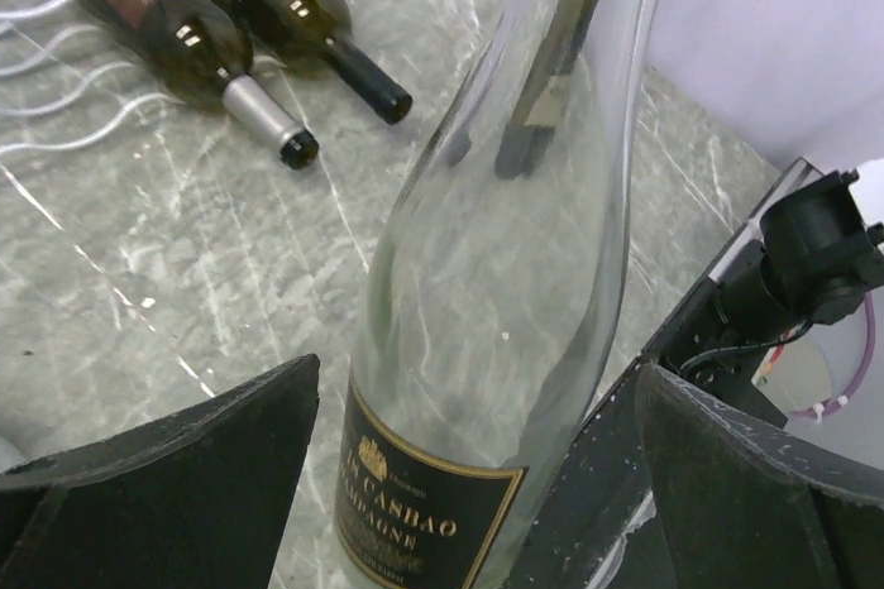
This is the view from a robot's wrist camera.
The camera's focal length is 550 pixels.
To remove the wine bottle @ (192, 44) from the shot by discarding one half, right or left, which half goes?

left

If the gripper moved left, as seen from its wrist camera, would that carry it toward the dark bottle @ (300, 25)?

yes

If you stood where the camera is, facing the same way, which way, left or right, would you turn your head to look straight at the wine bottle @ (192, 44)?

left

